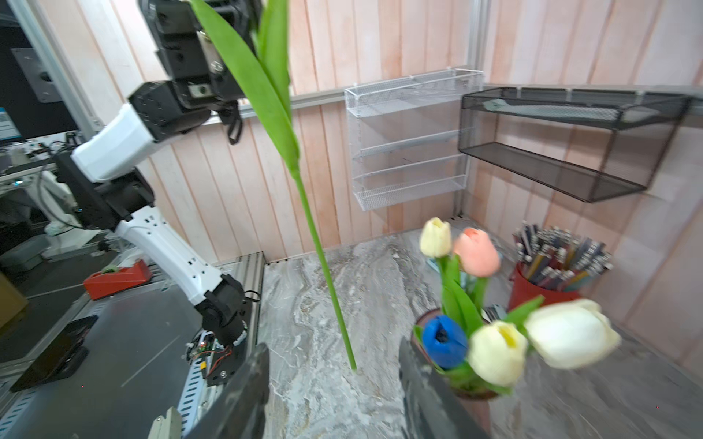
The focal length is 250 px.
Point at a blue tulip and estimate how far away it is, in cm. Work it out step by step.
Position in the image: (445, 342)
Opposite edges: (430, 320), (460, 364)
Size in pixels = sqrt((460 - 430)^2 + (364 - 320)^2) = 53 px
Physical size ≈ 3.9 cm
Depth = focal length * physical size / size in pixels = 250 * 3.9 / 53 = 18.4 cm
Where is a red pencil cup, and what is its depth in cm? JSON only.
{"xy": [525, 290], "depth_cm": 45.7}
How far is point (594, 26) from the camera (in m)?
0.444
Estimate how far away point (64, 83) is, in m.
0.547
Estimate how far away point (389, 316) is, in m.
0.561
